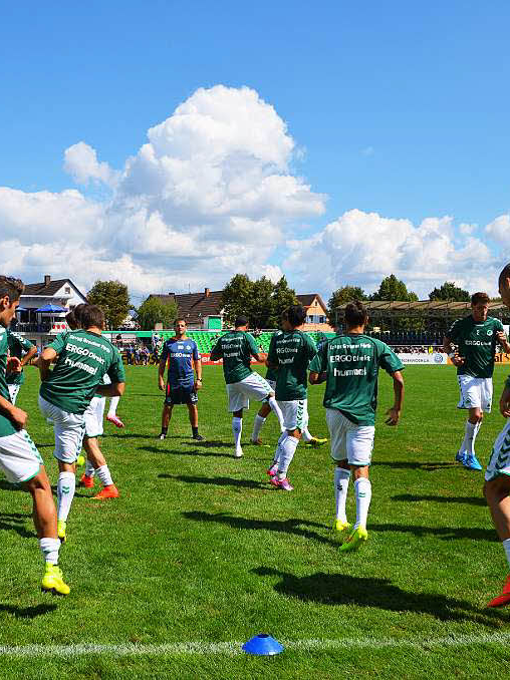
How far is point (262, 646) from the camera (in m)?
3.996
